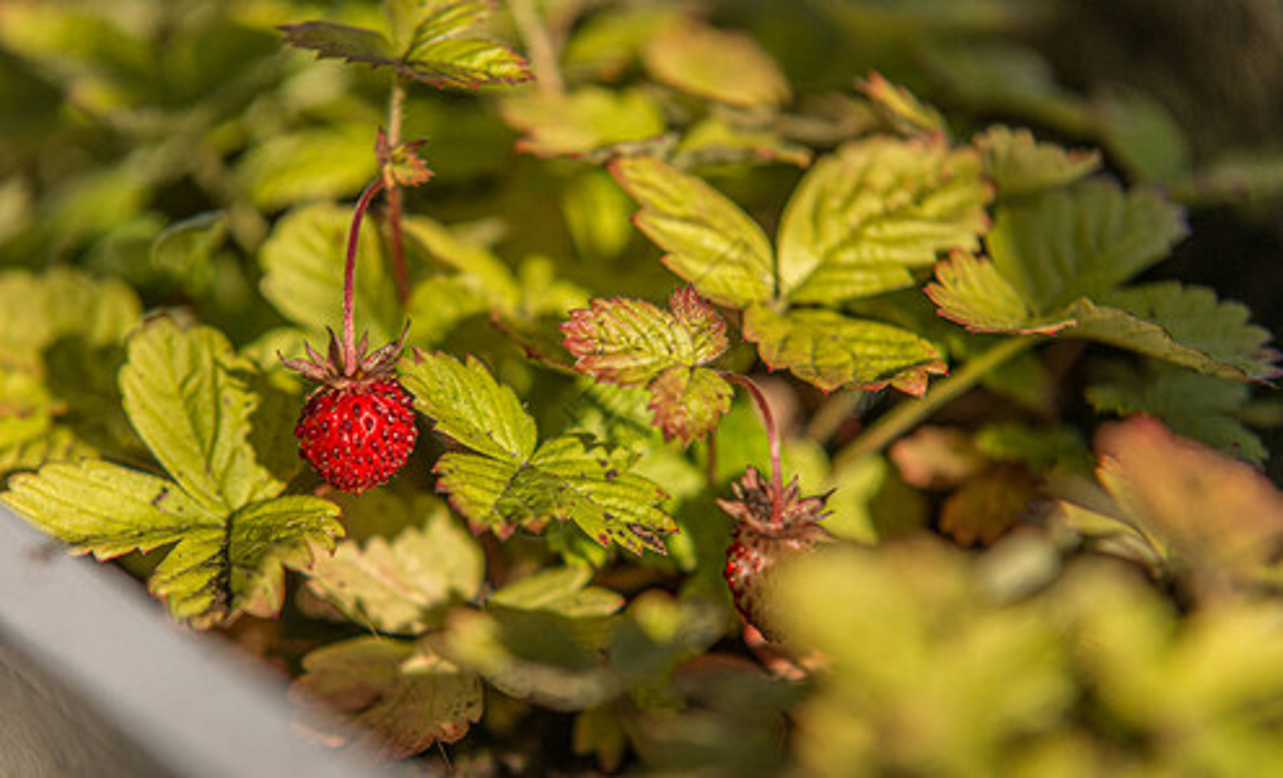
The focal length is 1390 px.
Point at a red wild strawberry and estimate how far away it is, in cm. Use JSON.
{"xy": [768, 540], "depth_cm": 12.5}
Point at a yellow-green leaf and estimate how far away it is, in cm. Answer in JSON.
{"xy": [877, 219], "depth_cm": 15.2}
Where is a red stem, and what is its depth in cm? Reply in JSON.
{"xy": [351, 276], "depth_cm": 13.0}
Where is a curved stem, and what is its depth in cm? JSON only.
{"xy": [397, 195], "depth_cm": 14.7}
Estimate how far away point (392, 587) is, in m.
0.137
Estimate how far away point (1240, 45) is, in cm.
19.7
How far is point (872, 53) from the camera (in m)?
0.206
